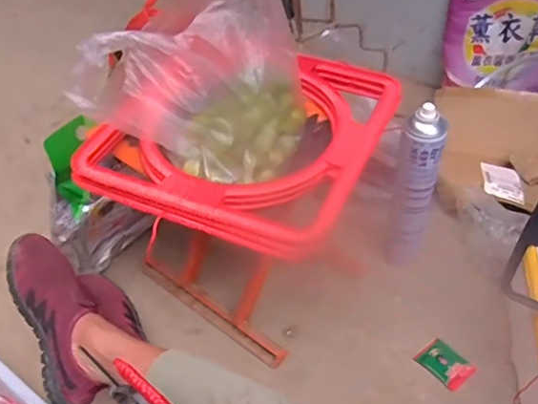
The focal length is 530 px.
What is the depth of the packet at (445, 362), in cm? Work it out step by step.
Edge pixels: (424, 347), (466, 382)
Actual size ~ 8.6 cm
Size in the image = sqrt((466 - 424)**2 + (382 - 347)**2) = 55 px
Depth = focal length * actual size / size in the image = 530 * 8.6 / 55 = 82.9 cm
